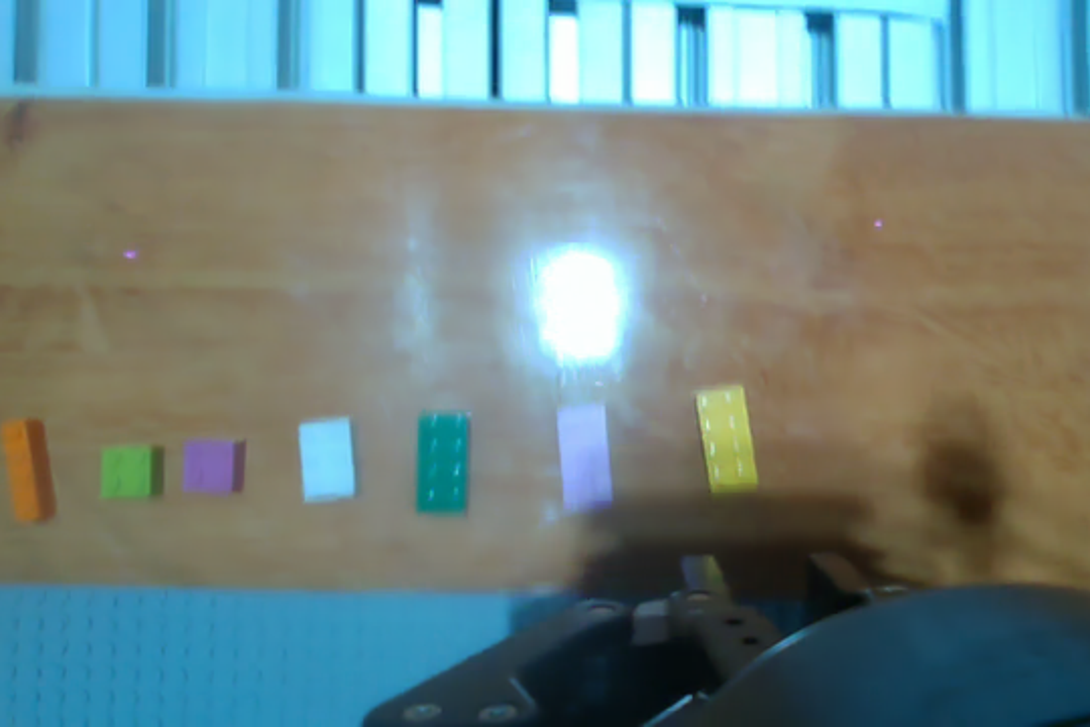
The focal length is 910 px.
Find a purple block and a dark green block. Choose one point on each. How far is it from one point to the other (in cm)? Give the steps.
Purple block: pixel (212, 455), depth ≈ 29.8 cm
Dark green block: pixel (445, 425), depth ≈ 30.0 cm
Offset in the image plane ≈ 7.5 cm
Depth offset = 30.0 − 29.8 = 0.2 cm
Straight-line distance = √(offset in the image plane² + depth offset²) = √(7.5² + 0.2²) = 7.5 cm
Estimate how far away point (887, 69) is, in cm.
32.0
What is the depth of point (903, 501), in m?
0.31
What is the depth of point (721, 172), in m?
0.32
